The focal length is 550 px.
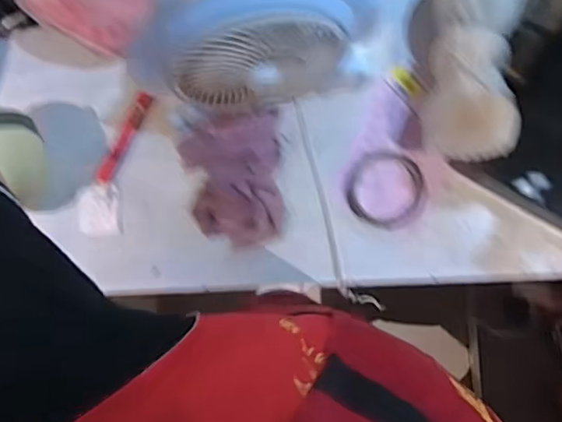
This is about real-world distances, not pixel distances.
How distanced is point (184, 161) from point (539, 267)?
1.474 feet

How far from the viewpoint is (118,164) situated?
69.6cm

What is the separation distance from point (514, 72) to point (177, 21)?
38.6 centimetres

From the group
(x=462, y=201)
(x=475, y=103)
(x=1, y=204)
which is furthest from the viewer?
(x=462, y=201)

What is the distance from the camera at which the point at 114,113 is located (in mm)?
715

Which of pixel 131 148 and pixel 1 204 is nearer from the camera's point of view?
pixel 1 204

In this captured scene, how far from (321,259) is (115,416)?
482mm

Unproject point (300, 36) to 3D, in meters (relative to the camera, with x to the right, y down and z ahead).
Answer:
(0.019, -0.171, 0.537)

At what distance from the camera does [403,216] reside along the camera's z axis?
658 millimetres

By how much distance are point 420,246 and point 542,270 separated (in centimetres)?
14.3

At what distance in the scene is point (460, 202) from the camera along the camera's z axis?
0.652 metres

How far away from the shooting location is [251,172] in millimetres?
646

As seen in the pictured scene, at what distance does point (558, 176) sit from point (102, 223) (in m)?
0.544

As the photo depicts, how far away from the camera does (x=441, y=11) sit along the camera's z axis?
2.024ft

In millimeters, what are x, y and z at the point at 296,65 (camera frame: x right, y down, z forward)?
(17, -153, 572)

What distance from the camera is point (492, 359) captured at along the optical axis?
4.045 feet

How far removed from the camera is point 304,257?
66.7 cm

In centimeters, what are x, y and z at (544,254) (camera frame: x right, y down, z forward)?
(30.8, 5.1, 64.1)

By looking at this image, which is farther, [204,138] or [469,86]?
[204,138]

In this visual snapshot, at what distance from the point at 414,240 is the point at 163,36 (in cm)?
36.5

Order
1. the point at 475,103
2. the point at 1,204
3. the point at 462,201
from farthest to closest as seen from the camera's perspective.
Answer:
the point at 462,201 > the point at 475,103 > the point at 1,204

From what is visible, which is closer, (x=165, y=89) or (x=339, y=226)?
(x=165, y=89)

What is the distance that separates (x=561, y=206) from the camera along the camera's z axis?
1.999 feet
